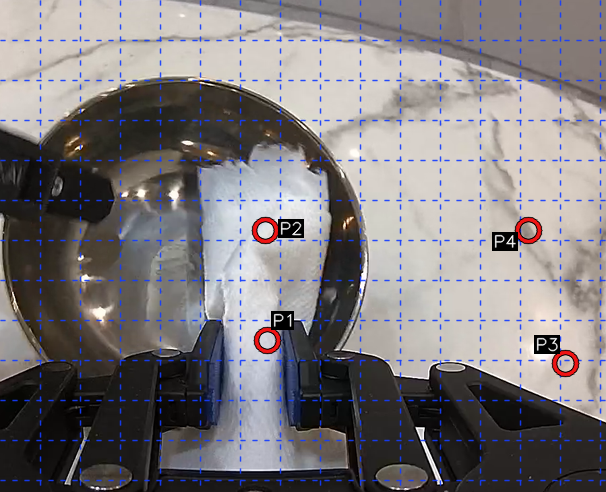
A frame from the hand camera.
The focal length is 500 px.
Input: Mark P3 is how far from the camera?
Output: 0.243 m
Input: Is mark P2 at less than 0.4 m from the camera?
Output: yes
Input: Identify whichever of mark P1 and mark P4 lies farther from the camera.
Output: mark P4
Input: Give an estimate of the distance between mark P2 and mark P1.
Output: 0.036 m
